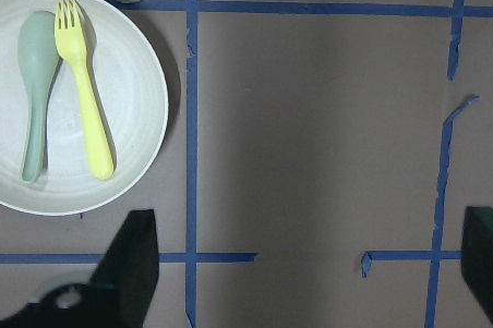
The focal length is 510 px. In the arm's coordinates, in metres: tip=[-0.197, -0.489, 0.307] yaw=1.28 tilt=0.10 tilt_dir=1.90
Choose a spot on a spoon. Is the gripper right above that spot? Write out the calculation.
Spoon: pixel (38, 57)
Going straight down, the gripper lands at: (263, 92)
Offset right in the image ≈ -0.190 m
Offset up in the image ≈ 0.038 m
Image right, in the arm's axes = (cos(yaw), sin(yaw)) = (cos(1.28), sin(1.28)) = (0.287, 0.958)
Image up, in the arm's axes = (-sin(yaw), cos(yaw)) = (-0.958, 0.287)
Move = offset right × image right + offset up × image up = -0.190 × (0.287, 0.958) + 0.038 × (-0.958, 0.287) = (-0.091, -0.171) m
New position = tip + move = (-0.197, -0.489) + (-0.091, -0.171) = (-0.288, -0.660) m
Distance to move = √((-0.091)² + (-0.171)²) = 0.194 m
Lined up (within 0.02 m)? 0.194 ≥ 0.02, so no
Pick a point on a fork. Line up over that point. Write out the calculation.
Fork: pixel (70, 40)
Going straight down, the gripper lands at: (263, 92)
Offset right in the image ≈ -0.161 m
Offset up in the image ≈ 0.051 m
Image right, in the arm's axes = (cos(yaw), sin(yaw)) = (cos(1.28), sin(1.28)) = (0.287, 0.958)
Image up, in the arm's axes = (-sin(yaw), cos(yaw)) = (-0.958, 0.287)
Move = offset right × image right + offset up × image up = -0.161 × (0.287, 0.958) + 0.051 × (-0.958, 0.287) = (-0.095, -0.140) m
New position = tip + move = (-0.197, -0.489) + (-0.095, -0.140) = (-0.292, -0.629) m
Distance to move = √((-0.095)² + (-0.140)²) = 0.169 m
Lined up before moving (within 0.02 m)? 0.169 ≥ 0.02, so no
